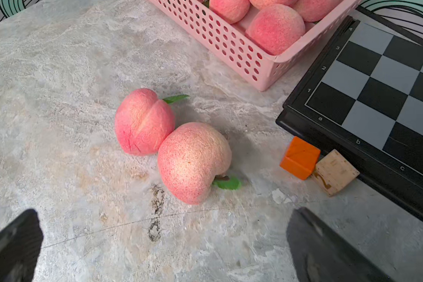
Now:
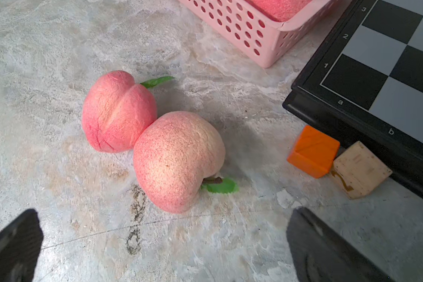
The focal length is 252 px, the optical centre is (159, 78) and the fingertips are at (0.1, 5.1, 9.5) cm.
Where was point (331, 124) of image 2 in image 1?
[313, 136]
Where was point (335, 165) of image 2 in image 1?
[317, 167]
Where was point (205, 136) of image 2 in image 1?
[217, 141]
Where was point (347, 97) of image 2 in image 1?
[325, 115]
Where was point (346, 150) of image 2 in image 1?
[325, 157]
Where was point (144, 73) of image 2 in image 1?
[160, 92]
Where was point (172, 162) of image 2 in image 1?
[193, 160]
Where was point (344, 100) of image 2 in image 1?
[323, 117]
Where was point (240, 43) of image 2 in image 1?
[241, 70]
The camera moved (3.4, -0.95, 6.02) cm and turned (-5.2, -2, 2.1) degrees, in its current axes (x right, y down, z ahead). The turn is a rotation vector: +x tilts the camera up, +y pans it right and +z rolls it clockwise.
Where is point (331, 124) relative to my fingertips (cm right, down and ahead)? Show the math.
Same point in image 1: (313, 136)
Lens distortion: small, but non-square pixels can throw off triangulation
Depth: about 23.3 cm
Right of the camera: about 15.9 cm
Down from the camera: about 4.0 cm
From the fingertips = (right, down, depth) - fingertips = (15.9, 4.0, 23.3) - (0.1, 5.1, 9.5) = (15.8, -1.1, 13.8) cm
Between the fingers? no
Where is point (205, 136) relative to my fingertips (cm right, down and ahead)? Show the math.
Same point in image 1: (217, 141)
Lens distortion: small
Without the rotation = (217, 141) rotated by (5.2, 2, -2.1) degrees = (227, 115)
Parallax in x = 227 - 205 = 22 px
Pixels from centre = 227 - 159 = 68 px
Depth = (focal length * move right - pixels from centre * move ahead) / parallax = (252 * 3.4 - 68 * 6.02) / 22 = (856.8 - 409.36) / 22 = 447.44 / 22 = 20.3 cm
Right of the camera: about 3.7 cm
Down from the camera: about 4.4 cm
From the fingertips = (right, down, depth) - fingertips = (3.7, 4.4, 20.3) - (0.1, 5.1, 9.5) = (3.6, -0.7, 10.8) cm
Between the fingers? no
